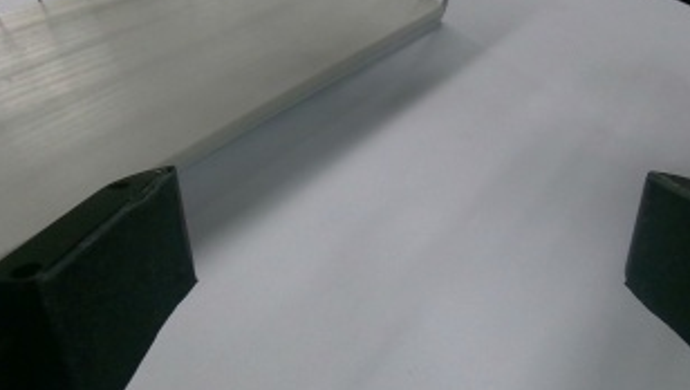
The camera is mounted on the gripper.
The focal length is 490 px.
<question>Can you see whether the surface at [460, 252] or the surface at [610, 178] is farther from the camera?
A: the surface at [610, 178]
B: the surface at [460, 252]</question>
<answer>A</answer>
<question>I'm trying to tell which is farther from the camera, the surface at [142, 66] or the surface at [292, 223].
A: the surface at [142, 66]
B: the surface at [292, 223]</question>
<answer>A</answer>
<question>Report the depth value at the surface at [133, 57].
A: 64 mm
B: 573 mm
C: 277 mm
D: 134 mm</question>
<answer>C</answer>
<question>Depth estimate for the surface at [377, 149], please.
A: 274 mm
B: 528 mm</question>
<answer>A</answer>
<question>distance the surface at [460, 252] and the surface at [142, 66]
A: 324 mm
B: 121 mm
C: 198 mm
D: 531 mm</question>
<answer>C</answer>
